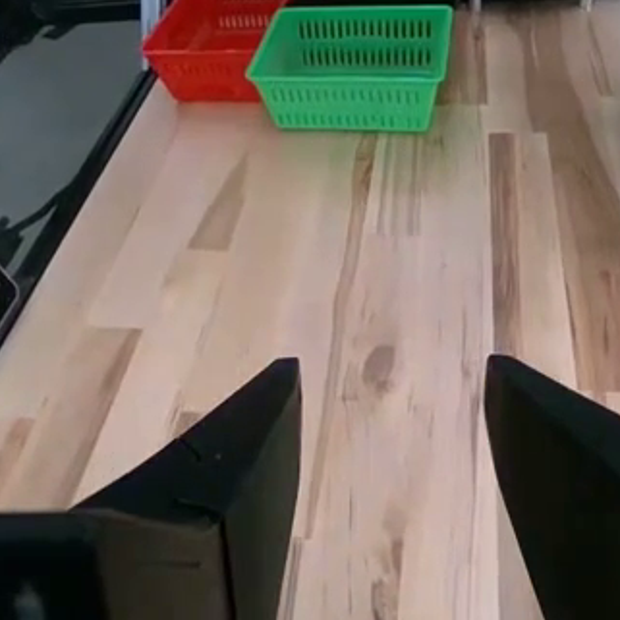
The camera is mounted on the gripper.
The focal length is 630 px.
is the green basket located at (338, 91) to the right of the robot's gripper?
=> no
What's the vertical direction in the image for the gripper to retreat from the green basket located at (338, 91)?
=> down
